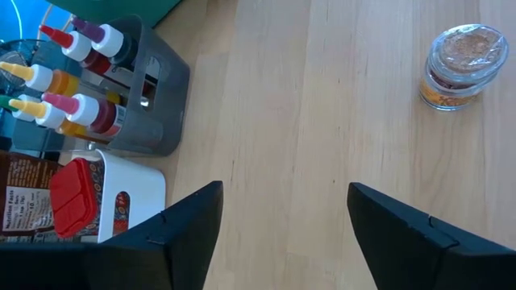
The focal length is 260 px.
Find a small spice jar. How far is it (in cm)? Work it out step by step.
Location: (468, 53)
Endpoints: (431, 46), (488, 84)
Size in the image = sqrt((488 - 431)^2 + (84 - 46)^2) = 69 px
Actual size ≈ 4.2 cm
Distance from the camera = focal length * actual size / size in the image = 260 * 4.2 / 69 = 15.8 cm
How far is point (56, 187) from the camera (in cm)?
24.4
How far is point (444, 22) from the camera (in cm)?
21.7
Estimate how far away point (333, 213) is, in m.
0.221
